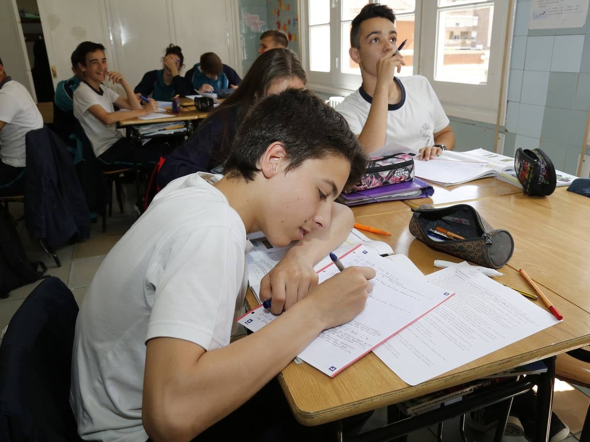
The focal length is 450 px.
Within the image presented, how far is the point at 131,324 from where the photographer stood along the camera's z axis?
2.56 ft

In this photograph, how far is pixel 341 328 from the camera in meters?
0.79

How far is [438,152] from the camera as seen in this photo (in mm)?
1938

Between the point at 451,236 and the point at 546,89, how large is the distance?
5.66 feet

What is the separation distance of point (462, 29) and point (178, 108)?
2298mm

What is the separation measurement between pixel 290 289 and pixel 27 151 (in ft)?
7.78

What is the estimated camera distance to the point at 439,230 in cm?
111

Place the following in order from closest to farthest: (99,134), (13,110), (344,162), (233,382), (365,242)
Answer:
(233,382)
(344,162)
(365,242)
(13,110)
(99,134)

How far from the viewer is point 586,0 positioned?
2.03 m

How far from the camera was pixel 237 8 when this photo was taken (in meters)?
6.42

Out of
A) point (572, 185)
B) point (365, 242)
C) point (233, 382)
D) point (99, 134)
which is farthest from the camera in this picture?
point (99, 134)

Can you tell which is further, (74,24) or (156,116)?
(74,24)

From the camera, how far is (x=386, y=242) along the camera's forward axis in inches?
46.2

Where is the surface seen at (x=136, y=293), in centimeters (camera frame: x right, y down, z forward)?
(-26, 12, 75)

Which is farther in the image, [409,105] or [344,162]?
[409,105]

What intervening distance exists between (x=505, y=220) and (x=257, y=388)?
0.94 m

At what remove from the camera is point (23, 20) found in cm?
575

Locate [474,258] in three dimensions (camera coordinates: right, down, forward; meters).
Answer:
(0.41, 0.08, 1.00)

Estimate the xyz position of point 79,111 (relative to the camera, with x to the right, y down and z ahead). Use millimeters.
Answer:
(-1672, -849, 3495)

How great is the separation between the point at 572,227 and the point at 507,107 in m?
1.58

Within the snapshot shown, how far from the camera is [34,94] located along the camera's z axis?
5.66 meters

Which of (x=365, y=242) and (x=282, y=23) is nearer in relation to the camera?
(x=365, y=242)

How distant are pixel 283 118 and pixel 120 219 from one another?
10.3 ft
